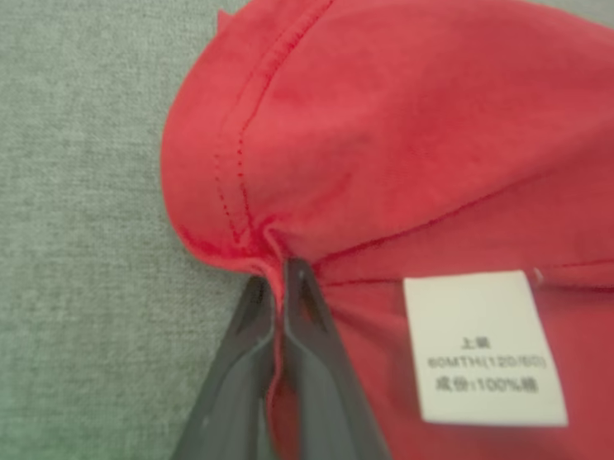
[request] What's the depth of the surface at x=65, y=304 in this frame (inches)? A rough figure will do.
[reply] 3 in.
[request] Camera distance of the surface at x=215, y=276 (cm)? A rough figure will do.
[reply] Estimated at 9 cm.
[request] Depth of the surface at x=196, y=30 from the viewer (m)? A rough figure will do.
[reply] 0.12 m or so.
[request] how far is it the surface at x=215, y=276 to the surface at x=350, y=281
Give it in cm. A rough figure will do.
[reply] About 3 cm, straight-line.
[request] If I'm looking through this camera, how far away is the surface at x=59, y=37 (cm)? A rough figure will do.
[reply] Depth: 11 cm.
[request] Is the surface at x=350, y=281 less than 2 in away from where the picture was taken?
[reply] nope
